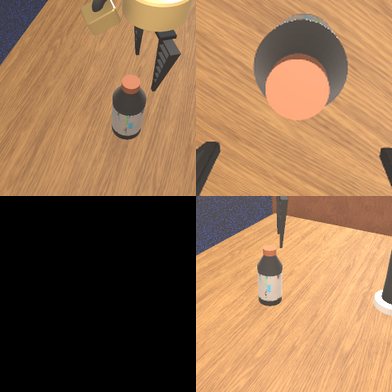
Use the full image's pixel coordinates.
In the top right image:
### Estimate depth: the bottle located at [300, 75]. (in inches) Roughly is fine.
Around 5 in.

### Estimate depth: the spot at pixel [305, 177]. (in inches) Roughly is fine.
Around 12 in.

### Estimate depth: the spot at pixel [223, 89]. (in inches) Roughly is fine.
Around 11 in.

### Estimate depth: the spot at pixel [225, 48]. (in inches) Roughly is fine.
Around 10 in.

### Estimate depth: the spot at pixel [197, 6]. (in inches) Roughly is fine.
Around 10 in.

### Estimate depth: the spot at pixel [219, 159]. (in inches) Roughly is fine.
Around 12 in.

